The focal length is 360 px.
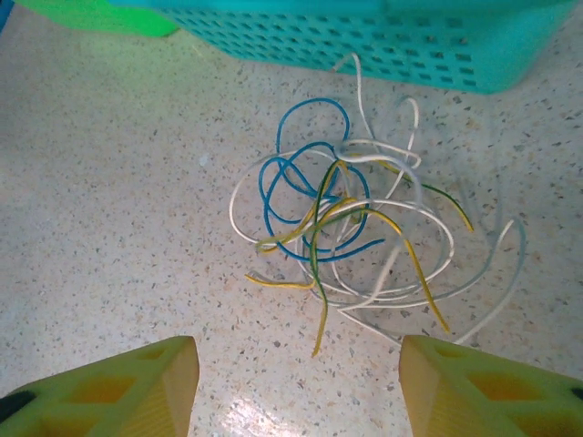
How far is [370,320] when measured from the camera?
17.7cm

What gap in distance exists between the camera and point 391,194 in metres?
0.188

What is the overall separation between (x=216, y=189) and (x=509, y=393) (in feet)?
0.674

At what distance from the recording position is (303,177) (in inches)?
8.43

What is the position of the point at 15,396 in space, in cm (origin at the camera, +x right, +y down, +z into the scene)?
(-5.0, 3.2, 6.4)

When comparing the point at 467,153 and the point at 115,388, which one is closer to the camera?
the point at 115,388

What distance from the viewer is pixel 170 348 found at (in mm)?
82

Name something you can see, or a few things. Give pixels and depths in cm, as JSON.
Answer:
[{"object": "speckled table", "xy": [110, 182], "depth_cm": 29.8}, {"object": "teal basket", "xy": [455, 46], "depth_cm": 13.3}]

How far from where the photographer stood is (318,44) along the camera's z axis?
0.177 metres

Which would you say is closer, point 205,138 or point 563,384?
point 563,384

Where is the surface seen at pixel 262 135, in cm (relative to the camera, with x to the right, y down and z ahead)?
(-2.0, -5.8, 23.8)

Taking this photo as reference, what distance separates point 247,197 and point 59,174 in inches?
8.71

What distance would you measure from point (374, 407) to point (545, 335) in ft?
0.261

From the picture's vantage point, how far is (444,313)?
16.3 cm

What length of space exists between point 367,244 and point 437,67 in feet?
0.293

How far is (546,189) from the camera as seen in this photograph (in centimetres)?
15.7

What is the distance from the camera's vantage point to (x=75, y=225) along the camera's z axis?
1.000ft

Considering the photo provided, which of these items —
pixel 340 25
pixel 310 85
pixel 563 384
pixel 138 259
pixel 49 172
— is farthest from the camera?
pixel 49 172
